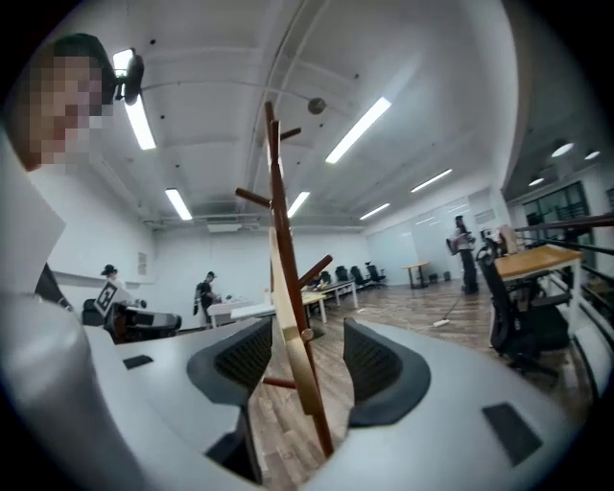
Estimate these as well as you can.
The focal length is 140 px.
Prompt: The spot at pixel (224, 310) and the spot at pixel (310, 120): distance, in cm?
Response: approx. 411.5 cm

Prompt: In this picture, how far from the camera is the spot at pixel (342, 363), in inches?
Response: approx. 55.8 in

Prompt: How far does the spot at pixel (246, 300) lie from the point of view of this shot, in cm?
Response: approx. 315.0 cm

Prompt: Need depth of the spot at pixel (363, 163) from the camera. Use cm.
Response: approx. 342.6 cm

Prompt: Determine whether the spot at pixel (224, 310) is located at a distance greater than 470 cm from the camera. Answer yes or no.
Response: no

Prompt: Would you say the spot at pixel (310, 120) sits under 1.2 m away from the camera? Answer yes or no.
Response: no

